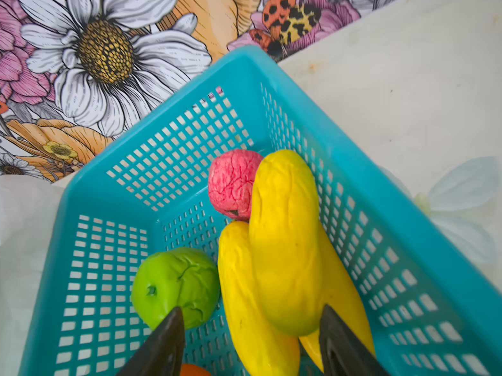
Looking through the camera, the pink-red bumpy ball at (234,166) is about 21 cm away.
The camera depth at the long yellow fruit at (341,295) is 13 cm.
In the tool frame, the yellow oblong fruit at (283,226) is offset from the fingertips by 2 cm to the right, 2 cm up and 4 cm forward.
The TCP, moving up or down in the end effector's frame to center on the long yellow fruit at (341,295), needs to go 2 cm down.
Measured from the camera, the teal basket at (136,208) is 29 cm away.
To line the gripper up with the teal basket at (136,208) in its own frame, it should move 16 cm to the left and 6 cm down.
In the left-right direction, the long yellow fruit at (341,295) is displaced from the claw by 5 cm to the right.
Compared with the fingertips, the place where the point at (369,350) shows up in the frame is lower.
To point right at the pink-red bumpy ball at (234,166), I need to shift 2 cm to the left and 2 cm up.
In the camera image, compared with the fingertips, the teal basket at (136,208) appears higher.
